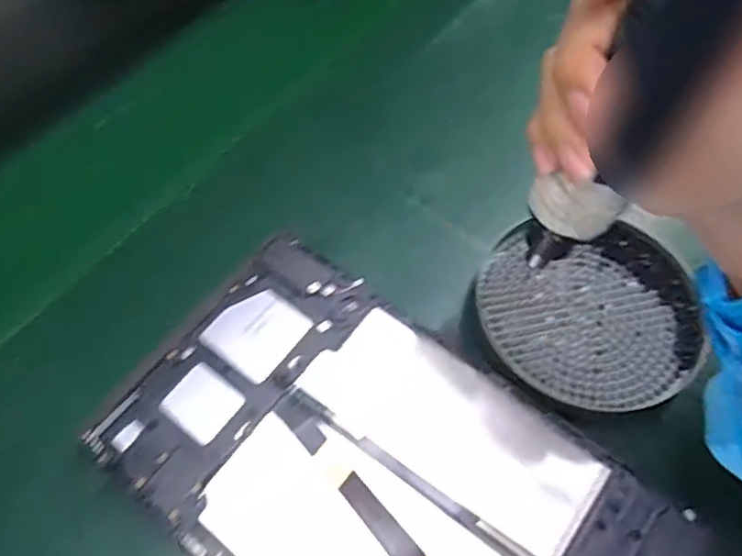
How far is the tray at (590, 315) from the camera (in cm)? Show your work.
Edge pixels: (475, 315), (701, 315)
Actual size ≈ 12.0 cm
Size in the image = 701 - 475 = 226 px
Focal length ≈ 640 px
Depth = focal length * actual size / size in the image = 640 * 12.0 / 226 = 34.0 cm
